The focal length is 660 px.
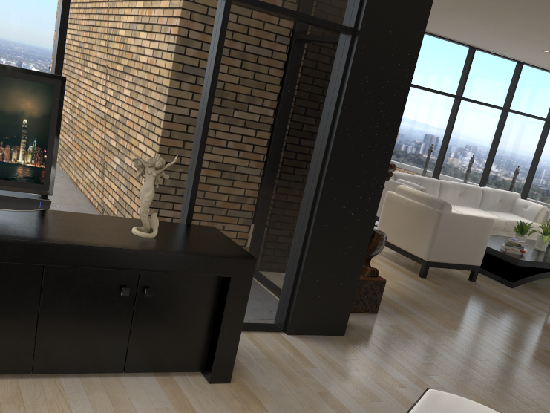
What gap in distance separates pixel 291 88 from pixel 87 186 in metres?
1.38

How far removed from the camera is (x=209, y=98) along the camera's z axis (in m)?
3.91

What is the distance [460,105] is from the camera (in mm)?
9927

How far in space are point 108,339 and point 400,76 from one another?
2.51 metres

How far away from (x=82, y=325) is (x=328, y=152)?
6.42 ft

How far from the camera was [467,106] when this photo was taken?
32.8 feet

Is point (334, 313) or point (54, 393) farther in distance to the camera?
point (334, 313)

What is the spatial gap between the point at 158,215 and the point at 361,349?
172 cm

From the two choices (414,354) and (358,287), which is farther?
(358,287)

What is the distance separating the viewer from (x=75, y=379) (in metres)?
3.26

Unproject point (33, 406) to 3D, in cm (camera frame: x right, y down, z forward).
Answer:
(-111, 92, 292)

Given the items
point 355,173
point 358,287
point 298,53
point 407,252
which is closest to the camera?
point 298,53

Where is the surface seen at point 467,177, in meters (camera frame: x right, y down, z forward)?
(2.99, -0.44, 10.35)

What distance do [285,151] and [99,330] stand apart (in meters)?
1.70

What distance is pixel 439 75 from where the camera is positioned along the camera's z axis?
961 centimetres

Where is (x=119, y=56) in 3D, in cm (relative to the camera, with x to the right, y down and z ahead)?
(-84, -80, 368)

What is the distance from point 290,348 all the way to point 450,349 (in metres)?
1.43

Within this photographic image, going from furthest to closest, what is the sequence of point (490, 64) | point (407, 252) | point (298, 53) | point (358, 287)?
point (490, 64) > point (407, 252) > point (358, 287) > point (298, 53)

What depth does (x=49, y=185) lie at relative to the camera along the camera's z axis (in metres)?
3.19

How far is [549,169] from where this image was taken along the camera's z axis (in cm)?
1112

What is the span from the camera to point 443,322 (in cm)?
564

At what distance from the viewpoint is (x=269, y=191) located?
4296 millimetres
